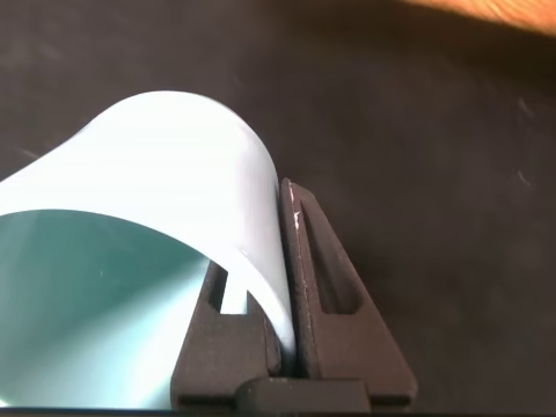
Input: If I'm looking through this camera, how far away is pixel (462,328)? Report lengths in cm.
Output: 24.3 centimeters.
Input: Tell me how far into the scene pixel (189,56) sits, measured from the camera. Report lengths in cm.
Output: 20.2 centimeters.
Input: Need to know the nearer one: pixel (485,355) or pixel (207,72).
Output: Pixel (207,72).
